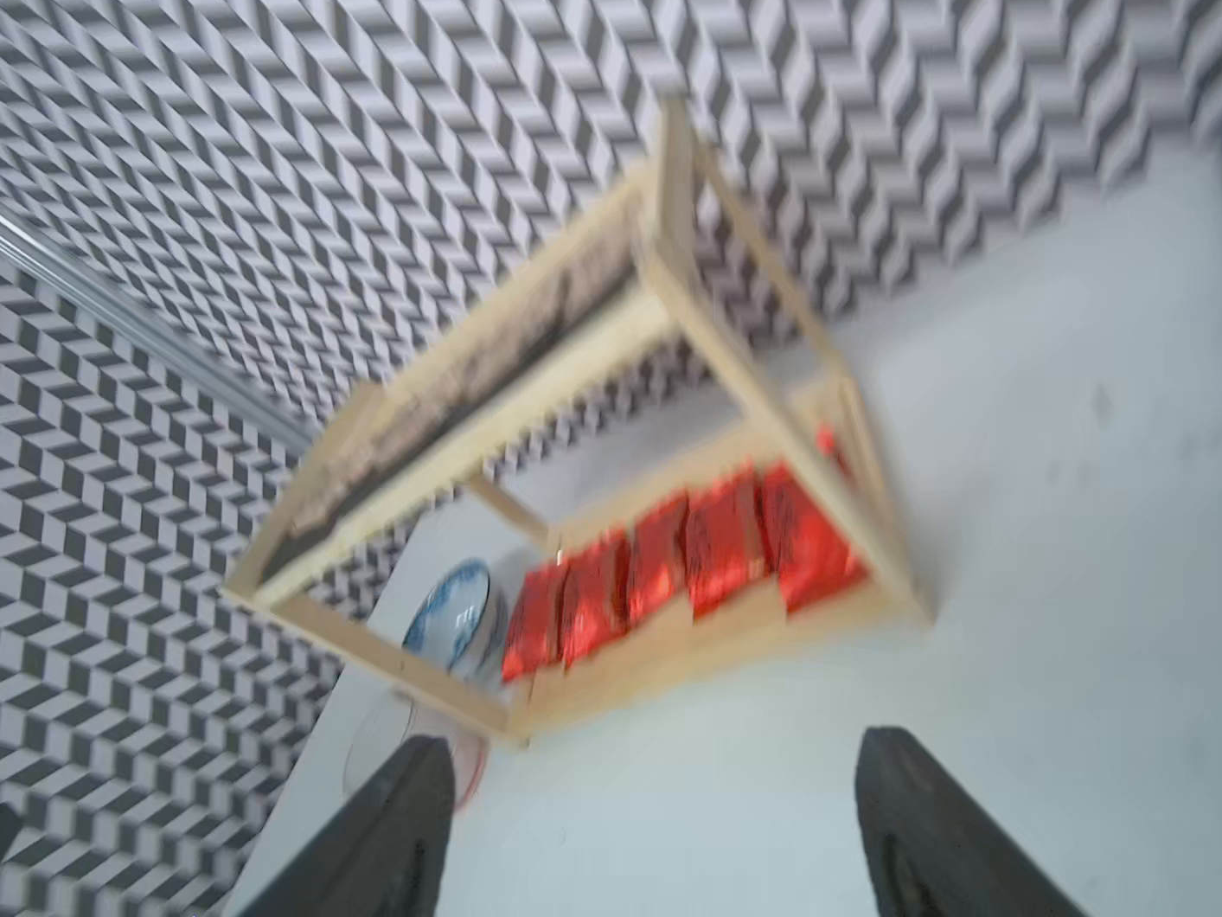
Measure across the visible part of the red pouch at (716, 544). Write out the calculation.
Actual span ≈ 4.8 cm
Opposite edges: (683, 549), (761, 538)
Apparent span = √((761 − 683)² + (549 − 538)²) = 79 px
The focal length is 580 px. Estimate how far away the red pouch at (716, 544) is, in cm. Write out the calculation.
Depth = focal length × actual span ÷ apparent span = 580 × 4.8 ÷ 79 = 35.2 cm
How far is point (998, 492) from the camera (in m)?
0.301
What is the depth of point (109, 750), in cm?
59.8
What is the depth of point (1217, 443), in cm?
25.1
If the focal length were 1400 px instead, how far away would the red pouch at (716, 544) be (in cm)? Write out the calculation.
Depth = focal length × actual span ÷ apparent span = 1400 × 4.8 ÷ 79 = 85.1 cm
